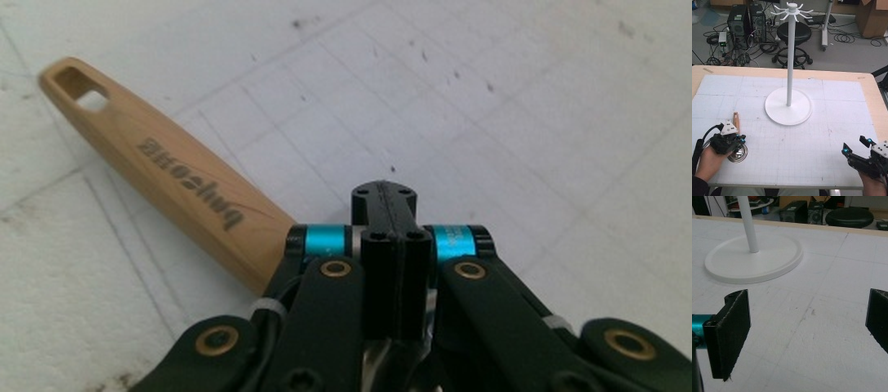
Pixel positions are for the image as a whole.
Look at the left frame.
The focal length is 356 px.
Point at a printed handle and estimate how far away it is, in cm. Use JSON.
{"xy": [175, 175], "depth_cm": 10.7}
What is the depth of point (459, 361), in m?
0.063
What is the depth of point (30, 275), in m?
0.116
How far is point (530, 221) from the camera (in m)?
0.120
